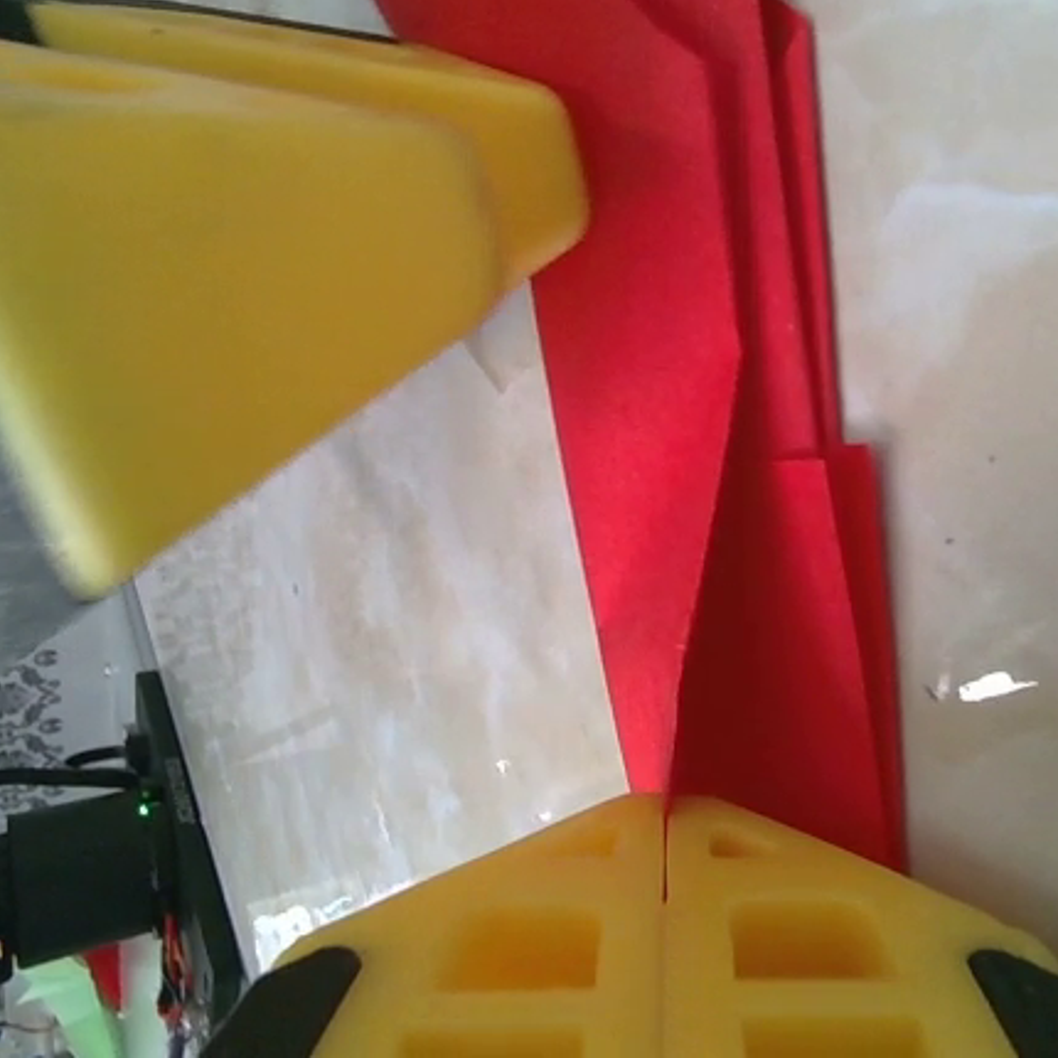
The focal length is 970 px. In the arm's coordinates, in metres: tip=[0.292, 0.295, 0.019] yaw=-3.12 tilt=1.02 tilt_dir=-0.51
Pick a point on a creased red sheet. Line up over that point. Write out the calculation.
Creased red sheet: pixel (722, 503)
Spot straight below the gripper: (739, 824)
Gap right in the image ≈ 0.004 m
Gap up in the image ≈ 0.033 m
Image right, in the arm's axes = (cos(yaw), sin(yaw)) = (cos(-3.12), sin(-3.12)) = (-1.000, -0.022)
Image up, in the arm's axes = (-sin(yaw), cos(yaw)) = (0.022, -1.000)
Move = gap right · image right + gap up · image up = 0.004 · (-1.000, -0.022) + 0.033 · (0.022, -1.000) = (-0.003, -0.033) m
Target = tip + move = (0.292, 0.295) + (-0.003, -0.033) = (0.289, 0.262) m
Distance to move = √((-0.003)² + (-0.033)²) = 0.033 m
Lined up to begin with (within 0.02 m)? 0.033 ≥ 0.02, so no
